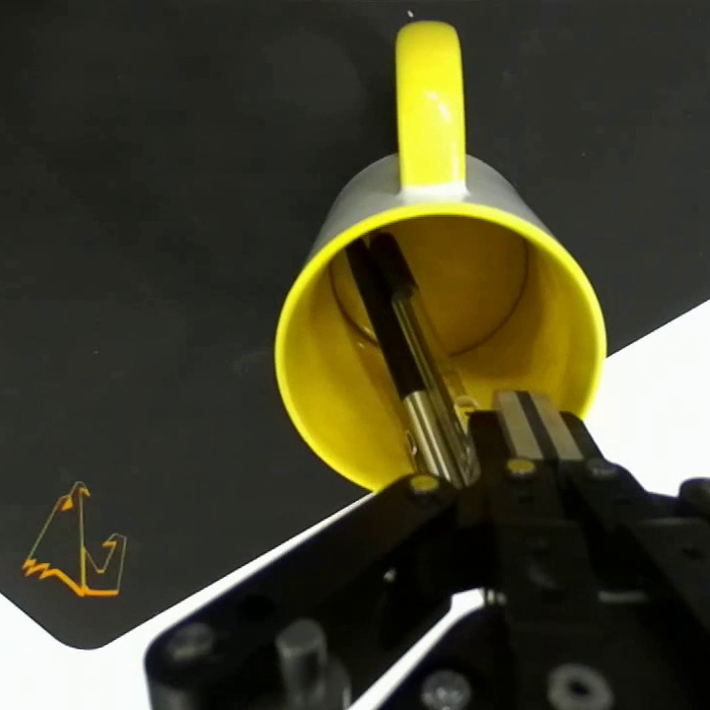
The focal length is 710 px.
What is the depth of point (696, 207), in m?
0.261
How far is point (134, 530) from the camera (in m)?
0.333
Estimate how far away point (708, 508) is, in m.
0.118
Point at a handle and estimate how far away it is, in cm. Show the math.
Location: (431, 108)
Edge pixels: (396, 108), (463, 106)
Apparent size = √((463 − 396)² + (108 − 106)²) = 67 px
Actual size ≈ 1.6 cm
Depth = focal length × actual size / apparent size = 710 × 1.6 / 67 = 17.0 cm
